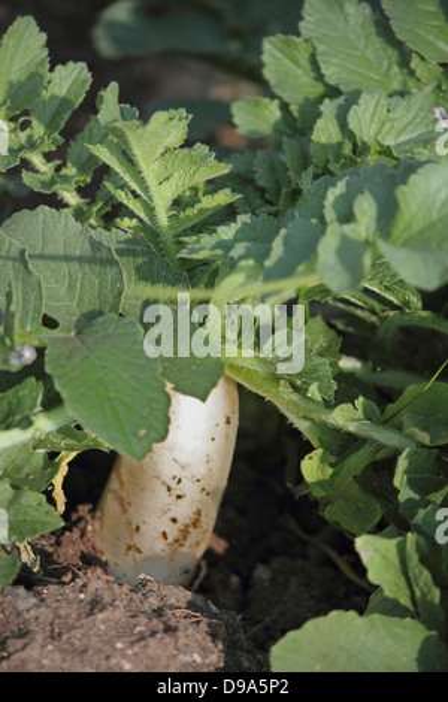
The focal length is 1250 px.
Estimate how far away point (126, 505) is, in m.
0.834
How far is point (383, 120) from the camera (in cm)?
82.8
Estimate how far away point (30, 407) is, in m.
0.712
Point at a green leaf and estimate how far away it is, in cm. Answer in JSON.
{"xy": [162, 172], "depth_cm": 77.6}
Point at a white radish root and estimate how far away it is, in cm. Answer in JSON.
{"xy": [170, 492], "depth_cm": 82.3}
